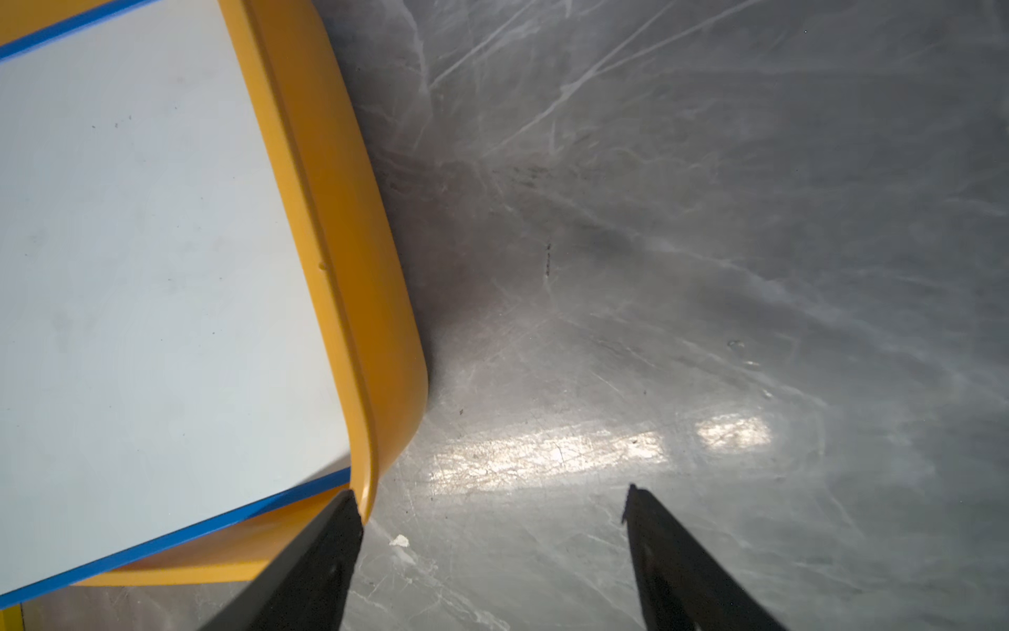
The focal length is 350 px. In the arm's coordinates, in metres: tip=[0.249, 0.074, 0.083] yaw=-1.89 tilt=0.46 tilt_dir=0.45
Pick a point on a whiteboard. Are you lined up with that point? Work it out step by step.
Whiteboard: pixel (170, 401)
Spot straight below the gripper: (550, 402)
Gap right in the picture ≈ -0.166 m
Gap up in the picture ≈ 0.000 m
Picture right, in the arm's axes = (cos(yaw), sin(yaw)) = (cos(-1.89), sin(-1.89)) = (-0.314, -0.949)
Picture up, in the arm's axes = (-sin(yaw), cos(yaw)) = (0.949, -0.314)
Move = gap right · picture right + gap up · picture up = -0.166 · (-0.314, -0.949) + 0.000 · (0.949, -0.314) = (0.052, 0.158) m
Goal = tip + move = (0.249, 0.074) + (0.052, 0.158) = (0.301, 0.232) m
Distance to move = √(0.052² + 0.158²) = 0.166 m
Lined up (within 0.02 m)? 0.166 ≥ 0.02, so no
